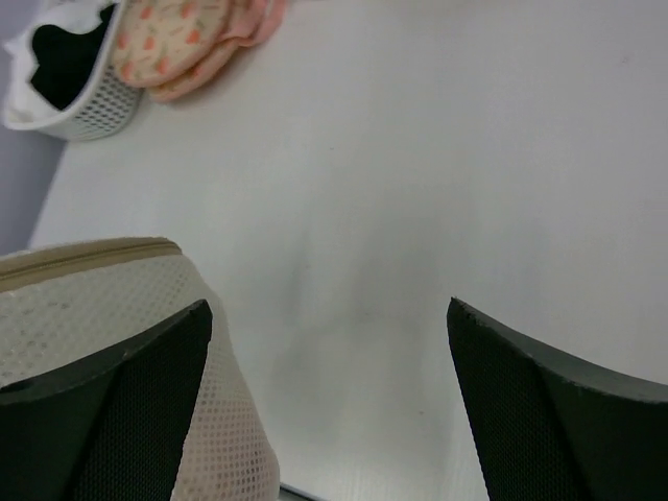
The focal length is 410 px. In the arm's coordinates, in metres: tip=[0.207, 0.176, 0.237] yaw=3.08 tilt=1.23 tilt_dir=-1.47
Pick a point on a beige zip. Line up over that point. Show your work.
Beige zip: at (52, 263)
Where the gripper would land: (440, 353)
Gap right in the image ≈ -0.108 m
Gap up in the image ≈ 0.021 m
Image right, in the arm's axes = (cos(yaw), sin(yaw)) = (cos(3.08), sin(3.08)) = (-0.998, 0.062)
Image up, in the arm's axes = (-sin(yaw), cos(yaw)) = (-0.062, -0.998)
Move = gap right × image right + gap up × image up = -0.108 × (-0.998, 0.062) + 0.021 × (-0.062, -0.998) = (0.106, -0.028) m
Target = tip + move = (0.207, 0.176) + (0.106, -0.028) = (0.313, 0.148) m
Length of the move = √(0.106² + (-0.028)²) = 0.110 m
Lined up already (within 0.02 m)? 0.110 ≥ 0.02, so no
